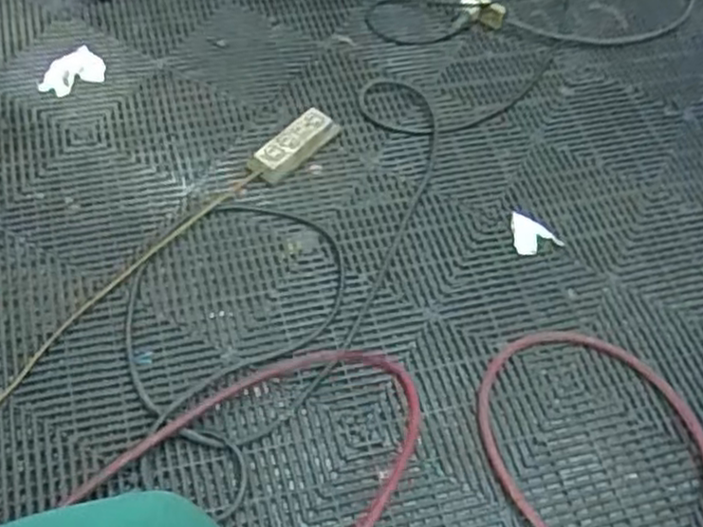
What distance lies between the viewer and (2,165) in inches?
41.90

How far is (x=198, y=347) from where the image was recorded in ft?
3.06

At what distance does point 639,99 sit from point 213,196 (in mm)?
731

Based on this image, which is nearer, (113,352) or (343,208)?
(113,352)

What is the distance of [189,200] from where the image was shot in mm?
1065

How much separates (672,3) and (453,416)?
0.92 meters

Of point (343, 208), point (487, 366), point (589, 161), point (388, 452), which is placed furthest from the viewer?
point (589, 161)

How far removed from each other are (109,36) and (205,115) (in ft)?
0.84

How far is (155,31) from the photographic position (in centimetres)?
126.9

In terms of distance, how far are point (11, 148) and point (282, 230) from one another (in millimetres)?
434

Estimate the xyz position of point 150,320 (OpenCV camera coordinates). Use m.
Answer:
(-0.270, 0.078, 0.945)

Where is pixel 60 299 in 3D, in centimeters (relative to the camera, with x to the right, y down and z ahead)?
(-39.4, 5.1, 95.0)

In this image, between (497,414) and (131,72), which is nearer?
(497,414)

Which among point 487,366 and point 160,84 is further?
point 160,84

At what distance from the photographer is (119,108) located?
1.14 metres

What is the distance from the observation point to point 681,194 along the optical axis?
3.836 ft

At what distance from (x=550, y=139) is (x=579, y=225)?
16.9 cm

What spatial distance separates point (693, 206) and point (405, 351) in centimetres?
54.0

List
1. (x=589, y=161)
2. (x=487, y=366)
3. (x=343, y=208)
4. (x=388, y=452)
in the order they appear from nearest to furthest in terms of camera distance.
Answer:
1. (x=388, y=452)
2. (x=487, y=366)
3. (x=343, y=208)
4. (x=589, y=161)

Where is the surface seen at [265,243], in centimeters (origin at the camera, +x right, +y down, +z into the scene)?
(-12.5, -2.7, 103.2)

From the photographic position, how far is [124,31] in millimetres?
1267

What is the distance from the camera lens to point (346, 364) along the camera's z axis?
3.055ft

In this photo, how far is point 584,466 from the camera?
898 millimetres
